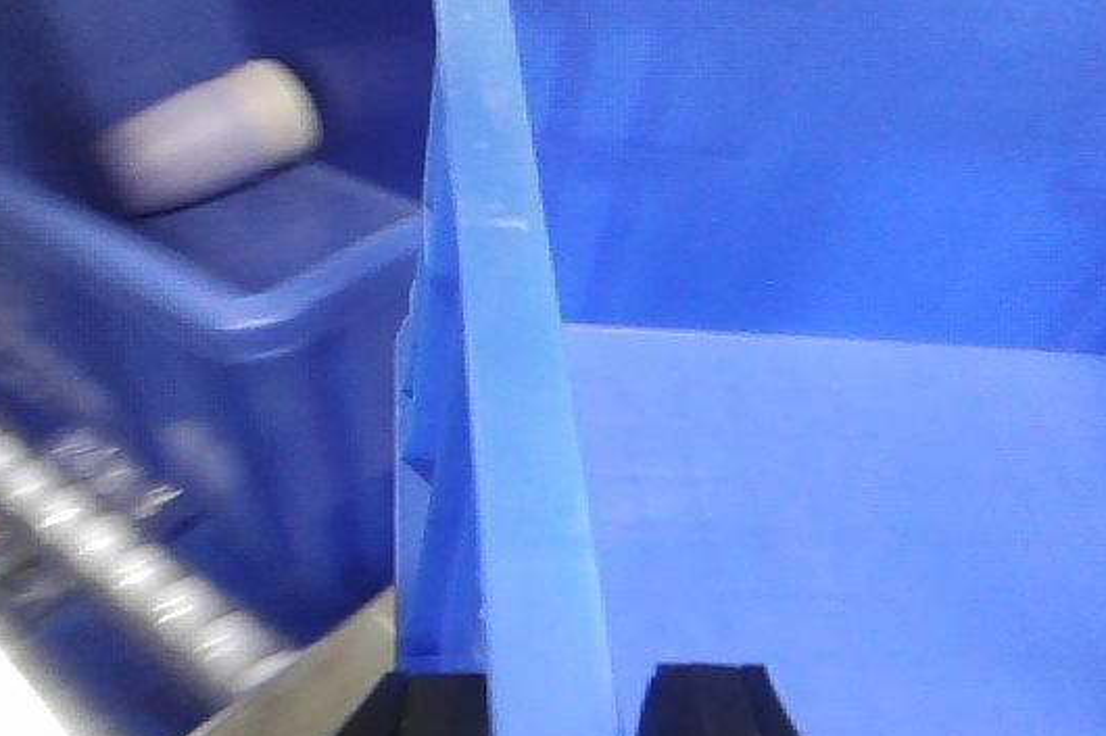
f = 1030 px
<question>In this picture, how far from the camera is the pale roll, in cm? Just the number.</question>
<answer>70.1</answer>
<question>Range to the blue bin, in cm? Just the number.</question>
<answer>32.2</answer>
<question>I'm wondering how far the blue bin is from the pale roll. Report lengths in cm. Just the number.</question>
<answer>56.0</answer>
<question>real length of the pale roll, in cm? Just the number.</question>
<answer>14.7</answer>
